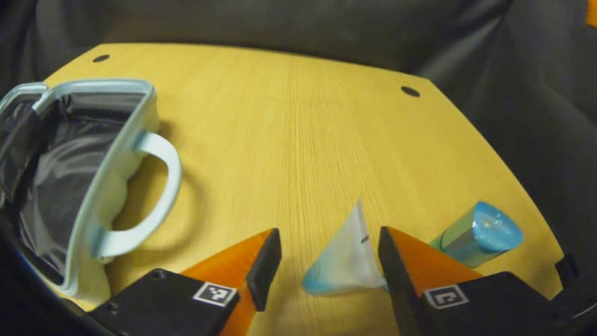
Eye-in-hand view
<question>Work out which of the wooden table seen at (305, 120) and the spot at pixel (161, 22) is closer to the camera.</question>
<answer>wooden table seen at (305, 120)</answer>
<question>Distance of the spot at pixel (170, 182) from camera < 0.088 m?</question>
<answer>No</answer>
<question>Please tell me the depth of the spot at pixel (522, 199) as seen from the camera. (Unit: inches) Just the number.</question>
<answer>11.5</answer>
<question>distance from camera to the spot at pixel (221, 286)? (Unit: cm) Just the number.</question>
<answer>8.2</answer>
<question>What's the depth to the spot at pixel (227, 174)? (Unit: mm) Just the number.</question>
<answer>266</answer>
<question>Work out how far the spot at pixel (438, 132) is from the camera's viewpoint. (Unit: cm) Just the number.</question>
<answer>40.4</answer>
